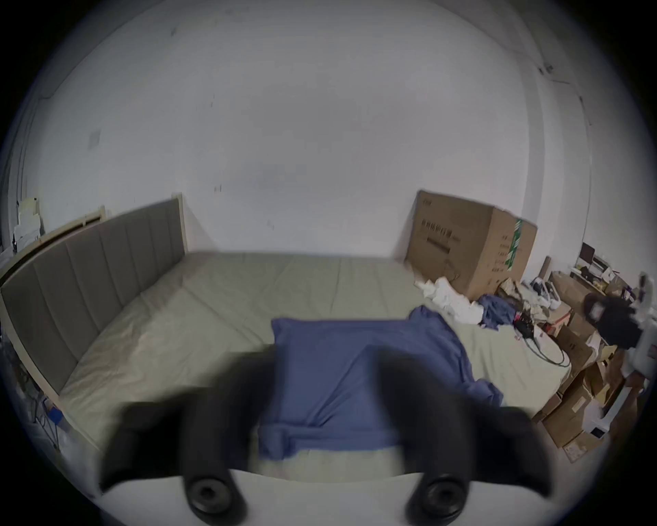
Comparing how far the spot at pixel <351, 434> and the spot at pixel <278, 179> are from the camera, the nearer is the spot at pixel <351, 434>.
Along the camera's viewing axis, the spot at pixel <308, 303> is 71.6 cm out.
From the viewpoint of this photo, the spot at pixel <261, 103> is 81.3 cm away.
The extra depth of the spot at pixel <347, 162> over the spot at pixel <439, 341> is 47.8 cm.
The z-distance from the camera to the spot at pixel <166, 183> is 88.6 cm.
Measured in 3D, the distance from the spot at pixel <278, 179> to the spot at pixel <308, 303> is 72.7 cm.
A straight line from the spot at pixel <439, 341> to the spot at pixel <166, 183> would be 164.2 cm long.
